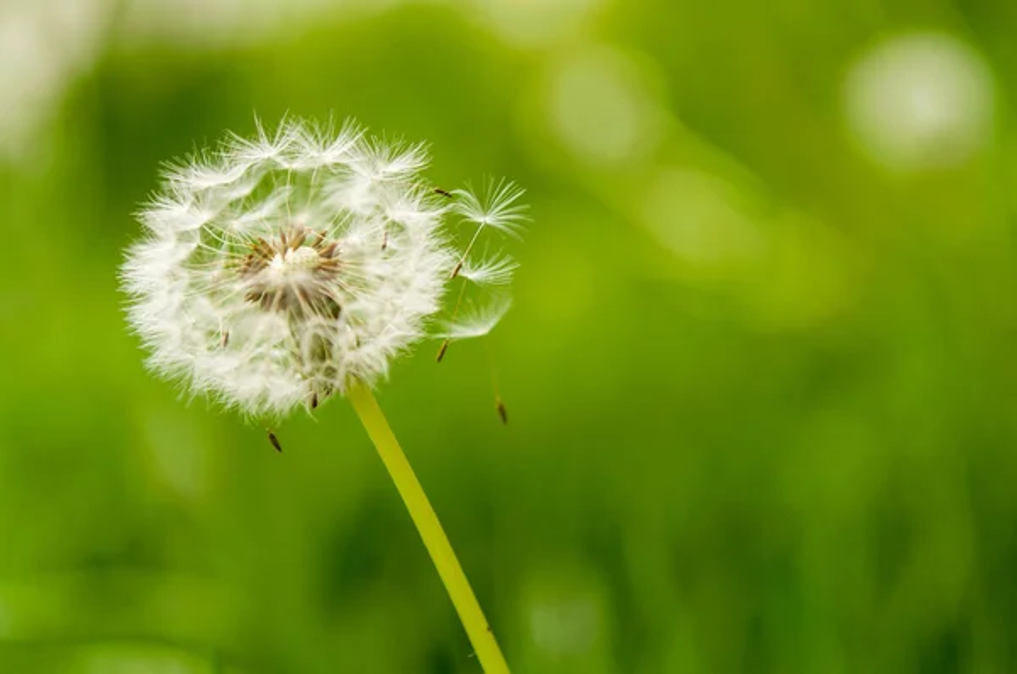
Q: What's the difference between how far the spot at (902, 446) is and how far the white dandelion puff seen at (304, 266) is from the camera? Answer in a sentence.
A: That's about 10.9cm.
Q: 20cm: is the spot at (607, 522) farther than that from the camera? True or false?
A: True
Q: How far does the spot at (692, 564) lie from the point of view of this shot? Answer in a sentence.
A: The depth is 33.1cm.
Q: Say the depth of the spot at (288, 546). Tell me briefly.
A: 34.4cm, roughly.
Q: Between the white dandelion puff seen at (304, 266) and the spot at (902, 446), how far is it? Tell me briefly.
A: About 15.0cm apart.
Q: Distance from the spot at (607, 522) to the spot at (288, 546)? Tell me briefly.
A: 5.9cm or so.
